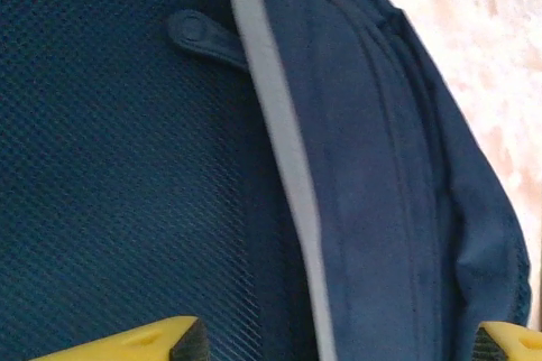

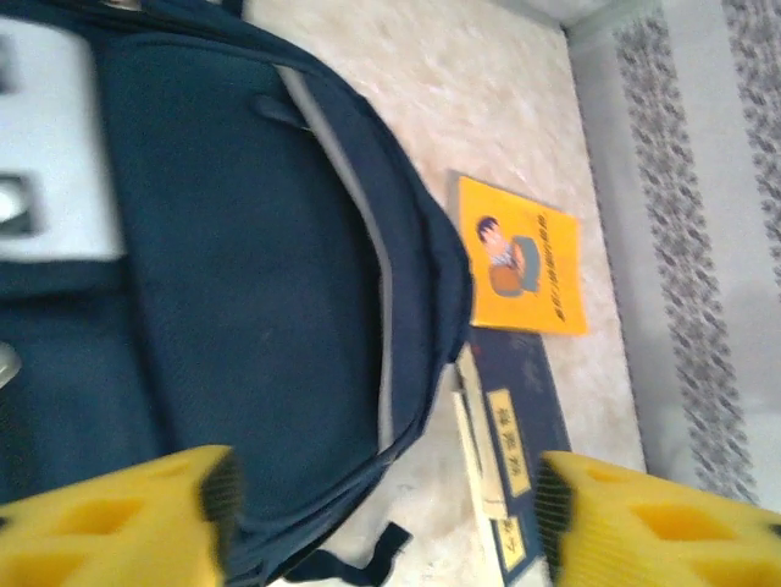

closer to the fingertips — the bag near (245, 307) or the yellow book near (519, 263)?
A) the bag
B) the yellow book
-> A)
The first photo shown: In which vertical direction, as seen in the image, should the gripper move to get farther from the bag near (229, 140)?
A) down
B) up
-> A)
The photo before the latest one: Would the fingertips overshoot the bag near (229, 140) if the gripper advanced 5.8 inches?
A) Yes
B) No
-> A)
